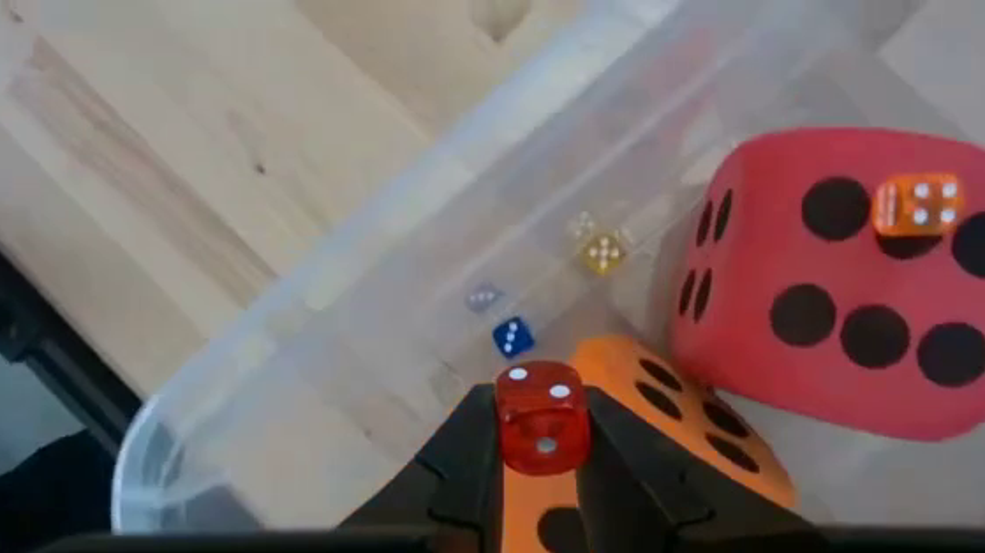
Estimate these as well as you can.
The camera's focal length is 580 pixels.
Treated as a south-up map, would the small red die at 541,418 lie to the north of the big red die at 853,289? Yes.
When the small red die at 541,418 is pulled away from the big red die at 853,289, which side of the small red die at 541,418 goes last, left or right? Right.
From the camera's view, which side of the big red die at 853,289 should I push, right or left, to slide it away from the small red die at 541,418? Left.
